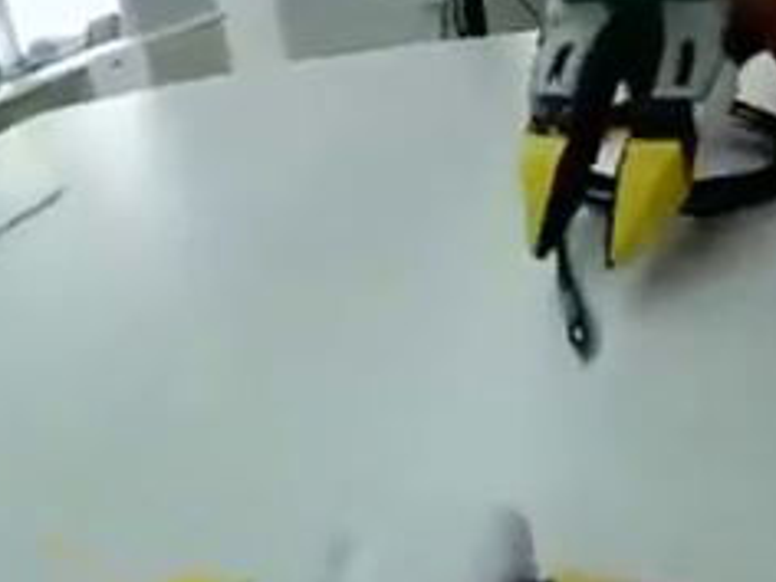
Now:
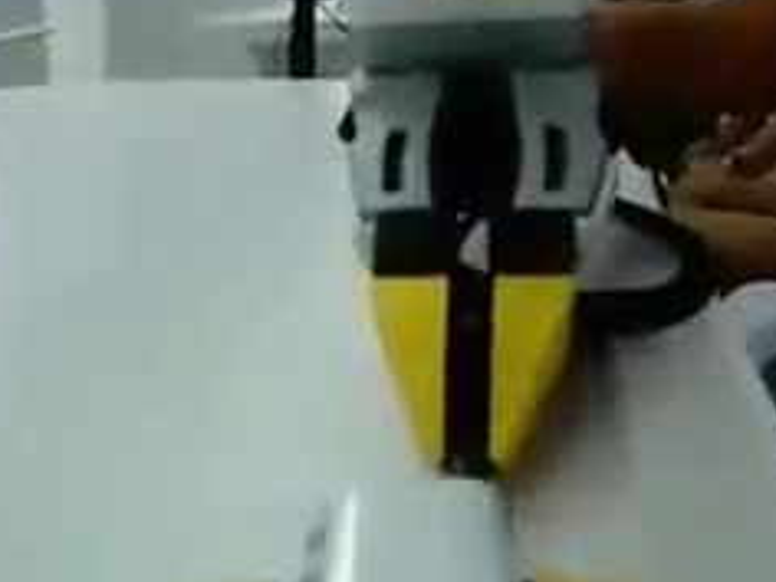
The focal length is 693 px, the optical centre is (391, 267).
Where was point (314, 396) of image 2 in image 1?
[274, 353]
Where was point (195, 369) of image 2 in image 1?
[197, 335]
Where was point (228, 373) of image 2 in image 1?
[220, 336]
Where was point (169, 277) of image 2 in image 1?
[212, 256]
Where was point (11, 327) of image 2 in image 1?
[79, 310]
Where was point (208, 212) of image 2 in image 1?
[271, 191]
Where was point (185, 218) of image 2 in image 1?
[250, 199]
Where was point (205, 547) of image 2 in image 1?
[141, 474]
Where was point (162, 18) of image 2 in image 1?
out of view
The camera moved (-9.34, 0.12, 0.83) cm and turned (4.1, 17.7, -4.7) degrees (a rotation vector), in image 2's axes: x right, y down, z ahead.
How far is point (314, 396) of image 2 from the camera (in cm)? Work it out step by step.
Same point in image 1: (274, 353)
Lens distortion: small
Corrected for the turn = (274, 353) rotated by (-4.1, -17.7, 4.7) degrees = (21, 396)
Disparity in x = 21 - 314 = -293 px
Pixels from centre = 21 - 391 = -370 px
Depth = (focal length * move right - pixels from centre * move ahead) / disparity = (693 * (-9.34) - (-370) * 0.83) / (-293) = (-6472.62 - (-307.1)) / (-293) = -6165.52 / (-293) = 21.0 cm
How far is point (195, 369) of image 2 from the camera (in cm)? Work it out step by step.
Same point in image 1: (197, 335)
Lens distortion: small
Corrected for the turn = (197, 335) rotated by (-4.1, -17.7, 4.7) degrees = (-77, 372)
Disparity in x = -77 - 195 = -272 px
Pixels from centre = -77 - 391 = -468 px
Depth = (focal length * move right - pixels from centre * move ahead) / disparity = (693 * (-9.34) - (-468) * 0.83) / (-272) = (-6472.62 - (-388.44)) / (-272) = -6084.18 / (-272) = 22.4 cm
